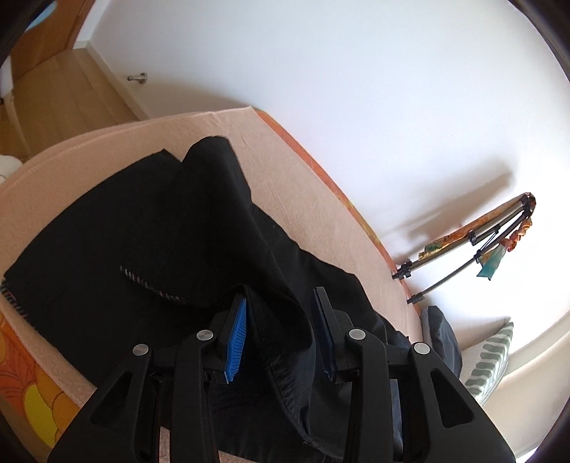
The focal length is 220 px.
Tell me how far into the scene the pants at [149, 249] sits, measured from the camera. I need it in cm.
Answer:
Roughly 13.1 centimeters
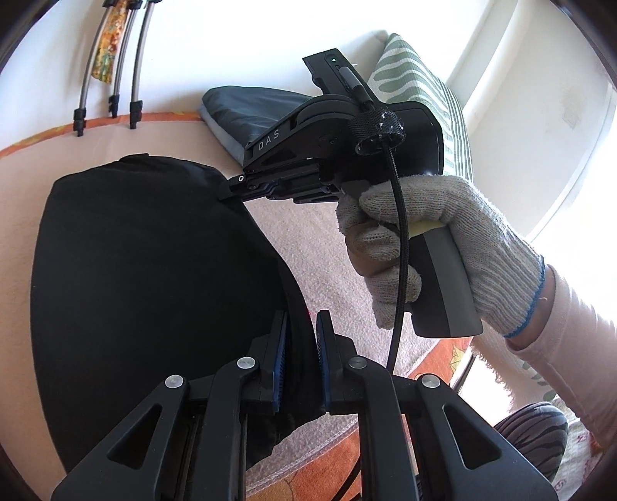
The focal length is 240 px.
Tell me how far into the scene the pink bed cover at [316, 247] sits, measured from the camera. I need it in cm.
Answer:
Roughly 25.0 centimeters
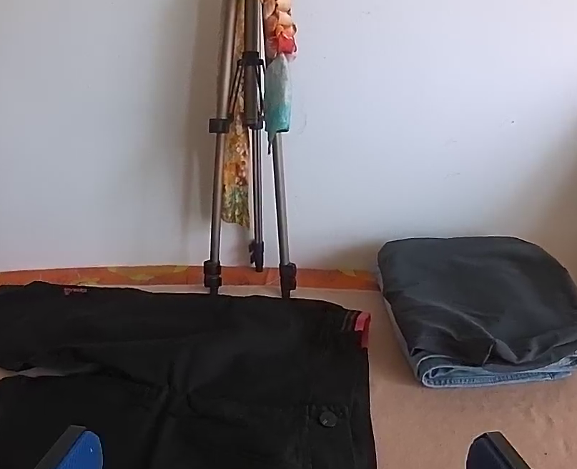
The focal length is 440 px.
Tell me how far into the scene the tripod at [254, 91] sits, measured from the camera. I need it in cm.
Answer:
Roughly 57.9 centimeters
